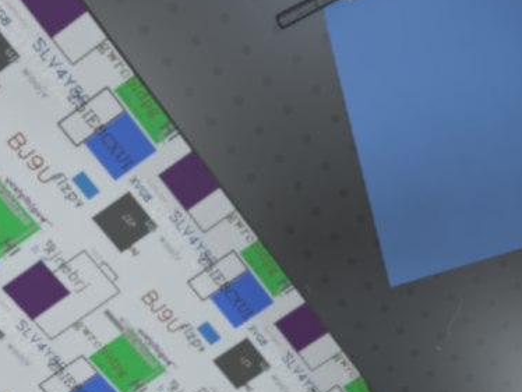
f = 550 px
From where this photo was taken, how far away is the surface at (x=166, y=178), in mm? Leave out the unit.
1062

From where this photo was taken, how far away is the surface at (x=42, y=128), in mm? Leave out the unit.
1034

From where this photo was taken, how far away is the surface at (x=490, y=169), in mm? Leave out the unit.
253

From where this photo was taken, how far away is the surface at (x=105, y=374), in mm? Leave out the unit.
1144

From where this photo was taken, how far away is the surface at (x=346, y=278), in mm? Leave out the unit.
262

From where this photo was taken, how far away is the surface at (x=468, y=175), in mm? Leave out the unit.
253

